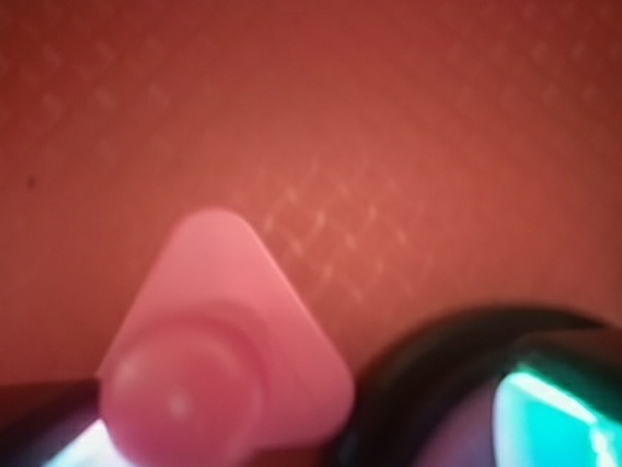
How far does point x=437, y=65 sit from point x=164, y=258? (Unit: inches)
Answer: 3in
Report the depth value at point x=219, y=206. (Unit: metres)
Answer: 0.10m
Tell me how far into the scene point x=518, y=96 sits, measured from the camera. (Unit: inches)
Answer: 4in
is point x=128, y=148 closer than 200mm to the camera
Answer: Yes
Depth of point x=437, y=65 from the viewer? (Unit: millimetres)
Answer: 113mm
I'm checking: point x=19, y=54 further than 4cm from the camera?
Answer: Yes
